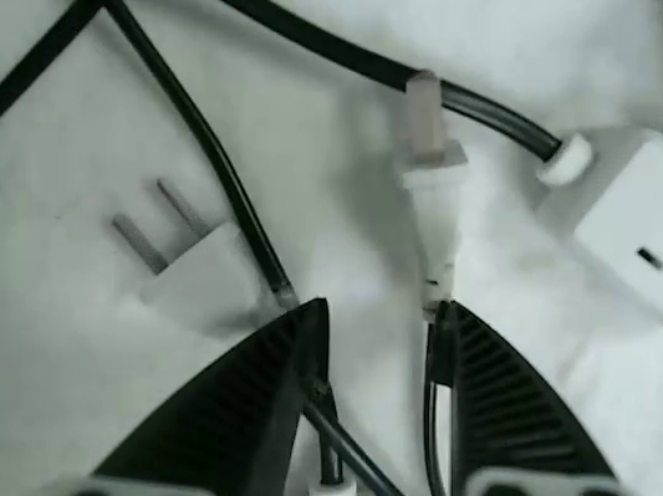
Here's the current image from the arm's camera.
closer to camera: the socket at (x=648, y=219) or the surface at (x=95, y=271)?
socket at (x=648, y=219)
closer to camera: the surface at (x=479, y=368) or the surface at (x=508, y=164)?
surface at (x=479, y=368)
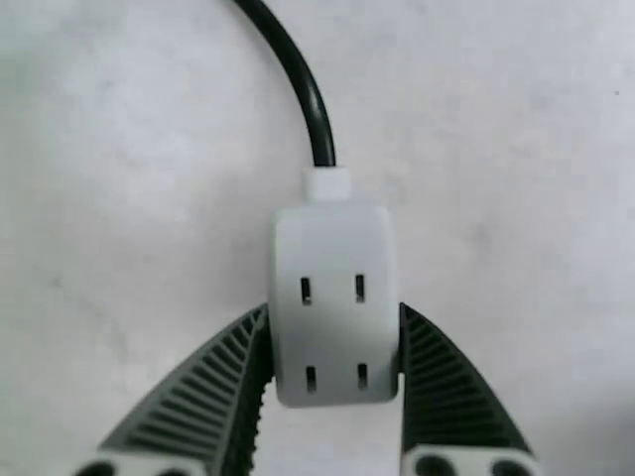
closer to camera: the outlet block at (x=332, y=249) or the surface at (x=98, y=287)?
outlet block at (x=332, y=249)
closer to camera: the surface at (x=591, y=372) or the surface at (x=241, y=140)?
surface at (x=241, y=140)
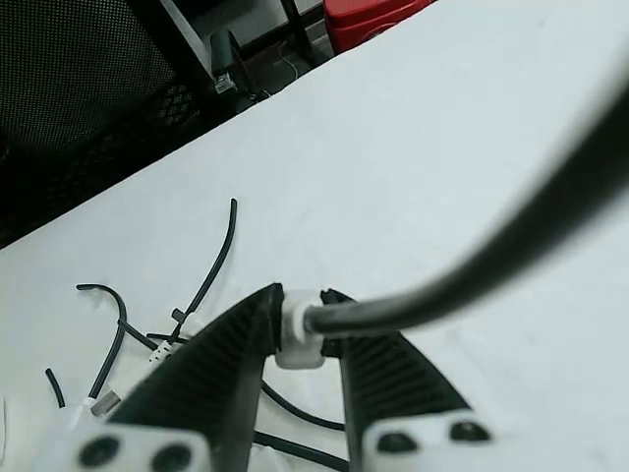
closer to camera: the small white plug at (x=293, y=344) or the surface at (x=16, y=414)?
small white plug at (x=293, y=344)
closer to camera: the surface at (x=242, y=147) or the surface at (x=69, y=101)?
surface at (x=242, y=147)
